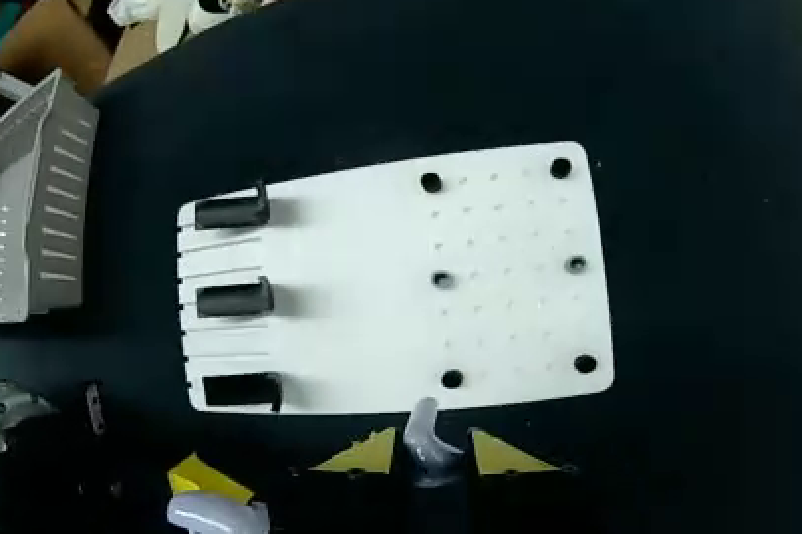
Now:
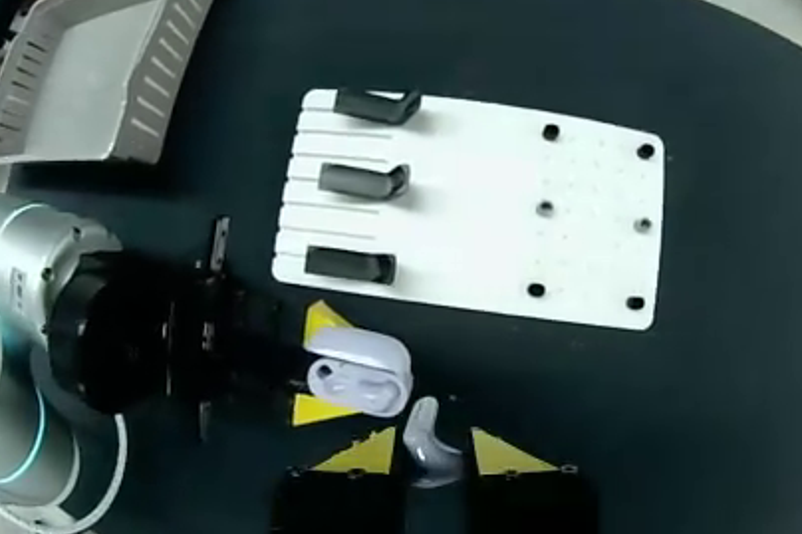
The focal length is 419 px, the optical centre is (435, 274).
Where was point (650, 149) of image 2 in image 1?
[565, 164]
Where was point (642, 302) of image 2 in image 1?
[593, 361]
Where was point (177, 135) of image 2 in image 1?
[96, 271]
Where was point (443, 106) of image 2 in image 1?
[306, 187]
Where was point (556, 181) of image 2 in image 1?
[451, 241]
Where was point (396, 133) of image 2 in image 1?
[264, 234]
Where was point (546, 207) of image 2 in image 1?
[443, 277]
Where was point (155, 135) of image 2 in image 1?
[72, 279]
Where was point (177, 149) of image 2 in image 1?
[98, 285]
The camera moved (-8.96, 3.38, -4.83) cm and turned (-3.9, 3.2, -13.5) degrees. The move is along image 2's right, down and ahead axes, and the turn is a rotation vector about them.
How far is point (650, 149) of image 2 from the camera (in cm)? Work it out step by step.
Same point in image 1: (565, 164)
Lens distortion: too large to triangulate
Depth ≈ 29.1 cm
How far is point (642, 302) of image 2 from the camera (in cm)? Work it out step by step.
Same point in image 1: (593, 361)
Lens distortion: too large to triangulate
Depth ≈ 28.9 cm
